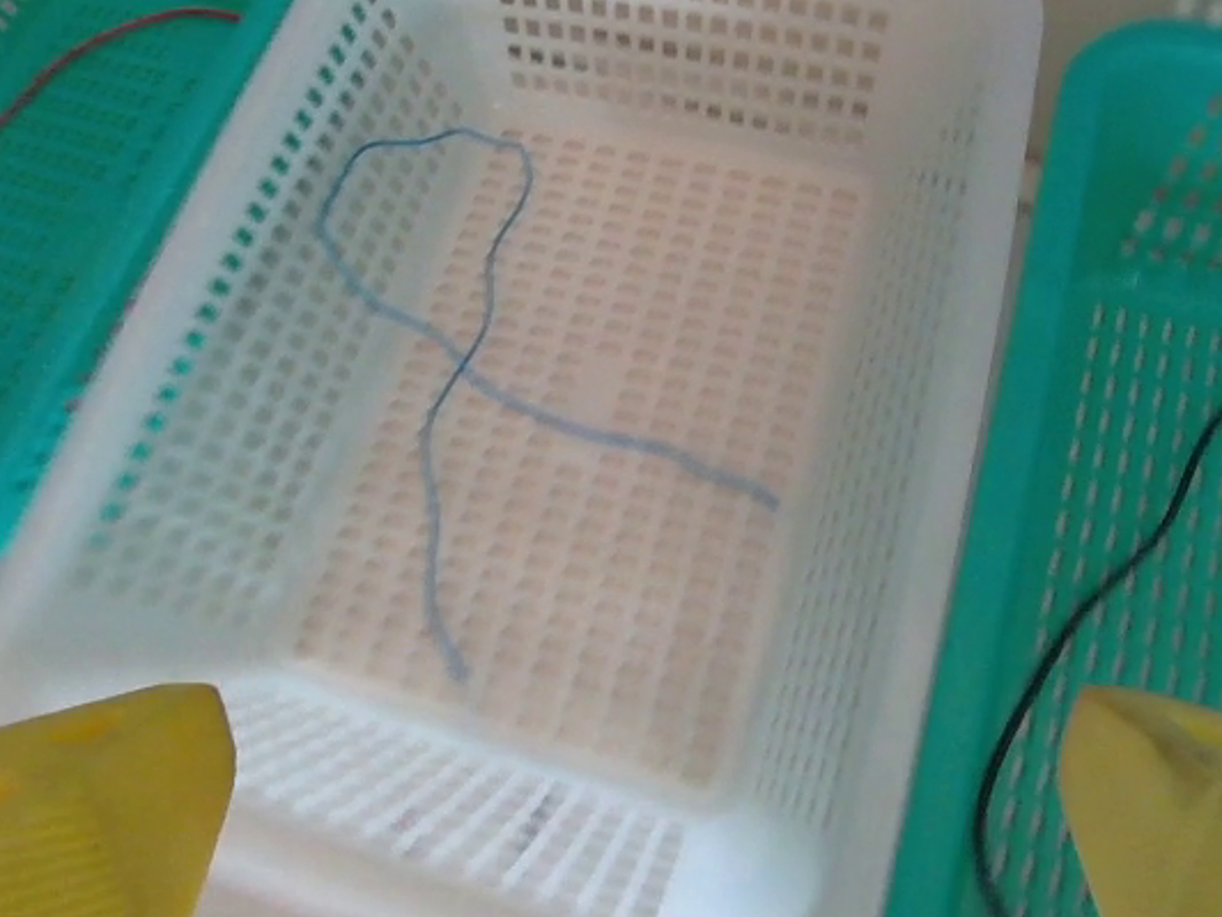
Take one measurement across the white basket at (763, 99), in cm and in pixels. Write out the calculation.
Physical size ~ 27.1 cm
Edges: (127, 325), (965, 492)
Size in the image = sqrt((965 - 127)**2 + (492 - 325)**2) = 854 px
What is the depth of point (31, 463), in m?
0.290
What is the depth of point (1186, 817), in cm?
7.5
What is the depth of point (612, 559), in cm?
35.1
